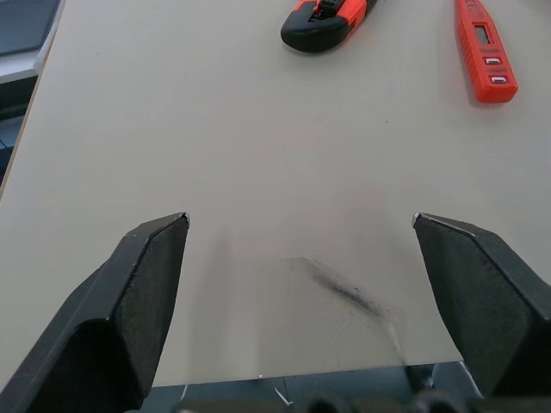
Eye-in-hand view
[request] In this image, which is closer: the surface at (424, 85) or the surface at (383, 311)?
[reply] surface at (383, 311)
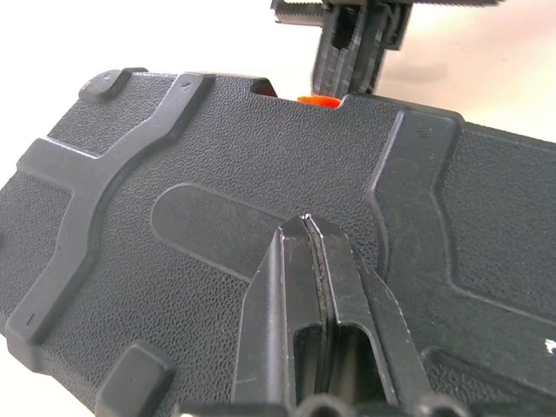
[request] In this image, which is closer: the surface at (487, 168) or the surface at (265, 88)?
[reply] surface at (487, 168)
